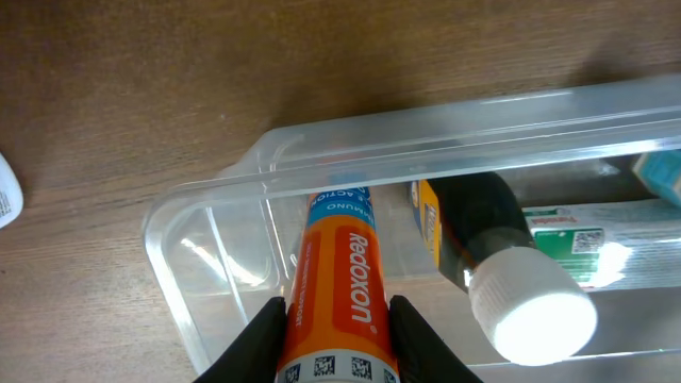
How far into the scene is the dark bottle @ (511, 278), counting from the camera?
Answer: 99 millimeters
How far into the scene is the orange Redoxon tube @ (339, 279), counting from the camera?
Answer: 86 millimeters
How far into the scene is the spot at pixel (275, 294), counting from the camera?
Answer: 244 millimeters
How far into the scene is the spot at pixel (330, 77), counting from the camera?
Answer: 181 millimeters
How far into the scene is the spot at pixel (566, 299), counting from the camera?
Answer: 91 millimeters
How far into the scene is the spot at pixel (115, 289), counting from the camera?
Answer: 244 millimeters
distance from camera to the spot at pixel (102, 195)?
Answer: 212 millimeters
